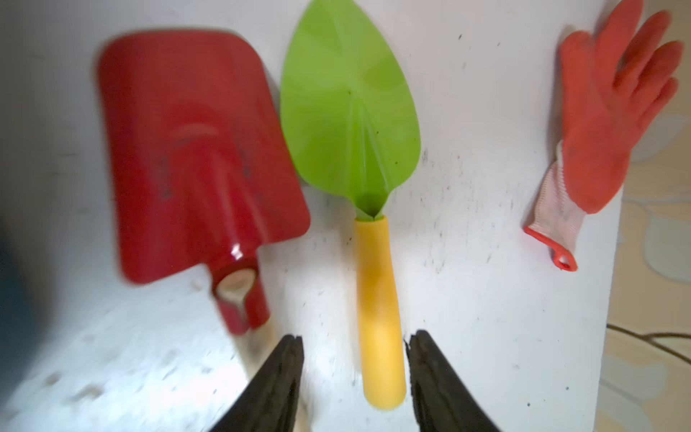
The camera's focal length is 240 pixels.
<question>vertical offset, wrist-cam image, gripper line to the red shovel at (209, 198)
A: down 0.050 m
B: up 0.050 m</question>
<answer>B: up 0.050 m</answer>
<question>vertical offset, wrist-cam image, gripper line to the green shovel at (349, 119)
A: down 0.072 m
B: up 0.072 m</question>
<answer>B: up 0.072 m</answer>
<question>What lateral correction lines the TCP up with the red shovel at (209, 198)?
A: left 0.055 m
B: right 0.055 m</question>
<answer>A: left 0.055 m</answer>
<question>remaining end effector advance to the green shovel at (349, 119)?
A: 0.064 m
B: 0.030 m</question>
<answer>A: 0.064 m</answer>
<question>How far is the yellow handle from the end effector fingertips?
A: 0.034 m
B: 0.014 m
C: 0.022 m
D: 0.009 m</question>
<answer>A: 0.034 m</answer>
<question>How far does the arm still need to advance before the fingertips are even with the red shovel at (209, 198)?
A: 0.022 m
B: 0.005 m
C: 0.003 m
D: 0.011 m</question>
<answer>A: 0.022 m</answer>
